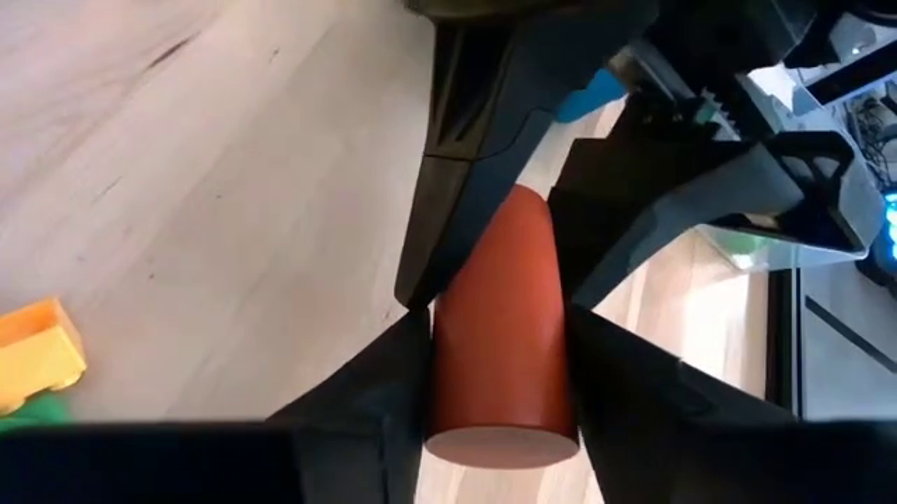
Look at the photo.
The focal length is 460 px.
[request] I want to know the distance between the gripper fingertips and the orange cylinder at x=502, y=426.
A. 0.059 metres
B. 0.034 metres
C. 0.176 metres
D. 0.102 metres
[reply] B
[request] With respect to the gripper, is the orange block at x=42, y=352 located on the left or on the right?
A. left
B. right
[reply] A
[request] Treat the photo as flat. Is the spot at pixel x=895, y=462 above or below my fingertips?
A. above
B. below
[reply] B
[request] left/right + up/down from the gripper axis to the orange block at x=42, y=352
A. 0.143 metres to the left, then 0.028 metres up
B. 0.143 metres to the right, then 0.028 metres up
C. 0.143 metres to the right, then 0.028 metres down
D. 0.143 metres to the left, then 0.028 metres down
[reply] D
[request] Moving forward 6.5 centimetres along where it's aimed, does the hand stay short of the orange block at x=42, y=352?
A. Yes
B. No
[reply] B
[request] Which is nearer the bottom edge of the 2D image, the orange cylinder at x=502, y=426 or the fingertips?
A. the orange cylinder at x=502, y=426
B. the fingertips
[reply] A
